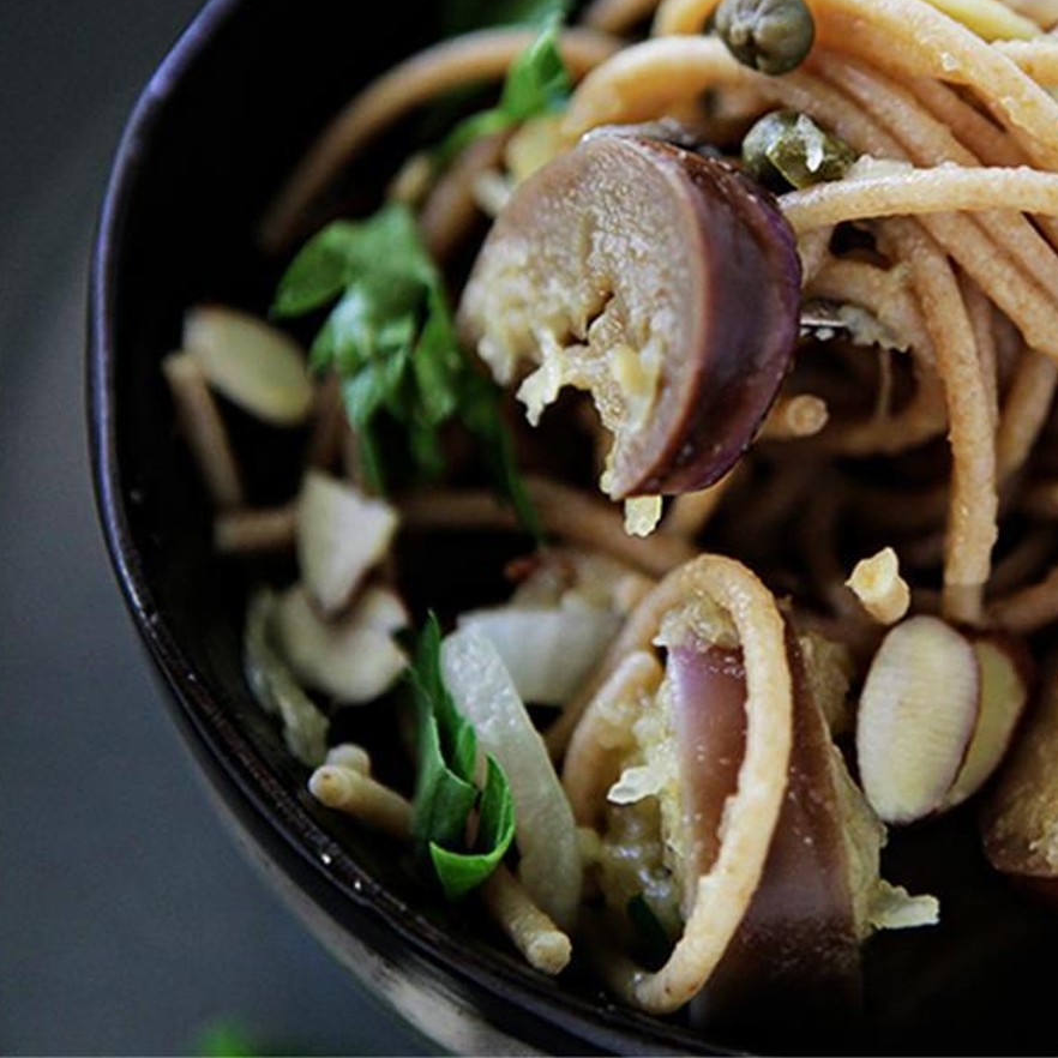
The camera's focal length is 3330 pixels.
In reality, the roasted eggplant slice at (727, 792) is 0.02 m wide.
The estimate for the length of the roasted eggplant slice at (727, 792) is 0.04 m.
